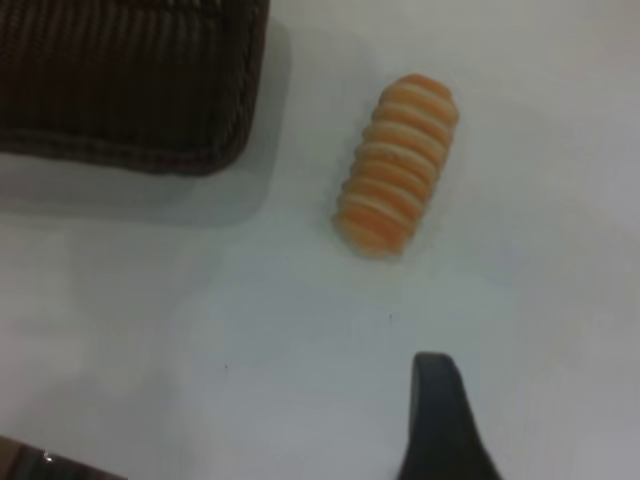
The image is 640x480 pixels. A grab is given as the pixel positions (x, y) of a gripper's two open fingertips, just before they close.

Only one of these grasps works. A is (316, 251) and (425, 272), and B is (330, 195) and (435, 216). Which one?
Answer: B

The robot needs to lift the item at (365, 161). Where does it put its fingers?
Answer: [[344, 152], [451, 187]]

